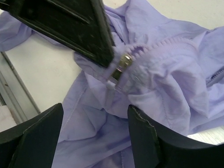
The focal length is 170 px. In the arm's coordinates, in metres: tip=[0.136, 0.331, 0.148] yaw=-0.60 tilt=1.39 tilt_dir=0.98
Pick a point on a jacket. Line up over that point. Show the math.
Jacket: pixel (159, 78)
Spot straight below the gripper: (102, 138)
Offset right in the picture ≈ 0.051 m
Offset up in the picture ≈ 0.012 m
Picture right, in the arm's axes = (cos(yaw), sin(yaw)) = (cos(-0.60), sin(-0.60)) = (0.825, -0.565)
Picture up, in the arm's axes = (-sin(yaw), cos(yaw)) = (0.565, 0.825)
Move = offset right × picture right + offset up × picture up = 0.051 × (0.825, -0.565) + 0.012 × (0.565, 0.825) = (0.049, -0.019) m
Target = tip + move = (0.136, 0.331) + (0.049, -0.019) = (0.185, 0.312) m
Distance to move = √(0.049² + (-0.019)²) = 0.053 m
Lined up to begin with (within 0.02 m)? 0.053 ≥ 0.02, so no
